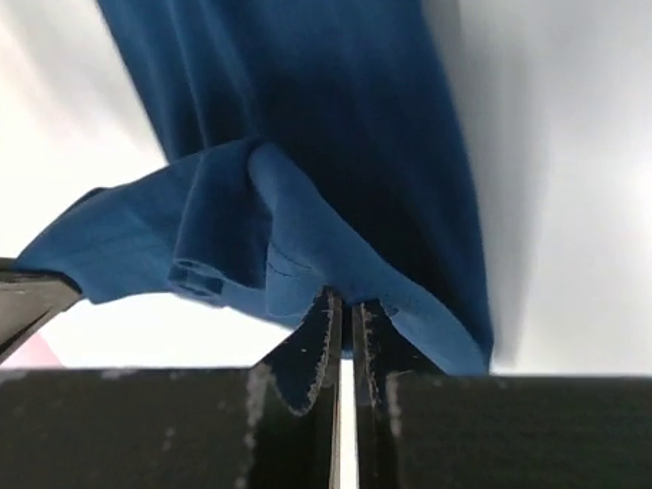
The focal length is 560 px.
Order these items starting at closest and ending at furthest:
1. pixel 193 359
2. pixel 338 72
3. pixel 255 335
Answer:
1. pixel 338 72
2. pixel 255 335
3. pixel 193 359

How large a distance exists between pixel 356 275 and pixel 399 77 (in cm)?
10.0

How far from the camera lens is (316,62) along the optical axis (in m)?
0.22

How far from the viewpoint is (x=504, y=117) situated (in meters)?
0.20

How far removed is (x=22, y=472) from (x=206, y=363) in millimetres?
508

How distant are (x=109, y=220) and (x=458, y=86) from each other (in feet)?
0.49

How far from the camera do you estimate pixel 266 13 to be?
0.718 ft

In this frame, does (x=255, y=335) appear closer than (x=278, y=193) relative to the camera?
No

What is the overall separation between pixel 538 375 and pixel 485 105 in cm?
18.2

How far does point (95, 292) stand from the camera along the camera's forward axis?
26.0 centimetres

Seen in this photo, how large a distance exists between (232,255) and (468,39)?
11.2 centimetres

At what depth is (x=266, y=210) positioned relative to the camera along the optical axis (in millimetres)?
207

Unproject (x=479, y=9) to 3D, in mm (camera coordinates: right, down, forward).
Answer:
(51, -79, 180)

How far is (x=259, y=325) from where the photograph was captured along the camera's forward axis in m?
0.41

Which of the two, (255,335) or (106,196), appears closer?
(106,196)

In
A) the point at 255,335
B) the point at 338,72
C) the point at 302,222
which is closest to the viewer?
the point at 302,222

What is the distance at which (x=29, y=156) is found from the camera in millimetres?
495

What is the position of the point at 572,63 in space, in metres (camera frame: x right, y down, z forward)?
(0.079, -0.058, 0.172)

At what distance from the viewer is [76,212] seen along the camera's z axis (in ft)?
0.81

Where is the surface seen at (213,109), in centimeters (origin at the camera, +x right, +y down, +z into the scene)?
(-5.4, -6.5, 26.8)

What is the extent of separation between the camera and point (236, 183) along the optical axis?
0.21 m

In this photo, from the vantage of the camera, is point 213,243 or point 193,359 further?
point 193,359

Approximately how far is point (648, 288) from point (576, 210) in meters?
0.04
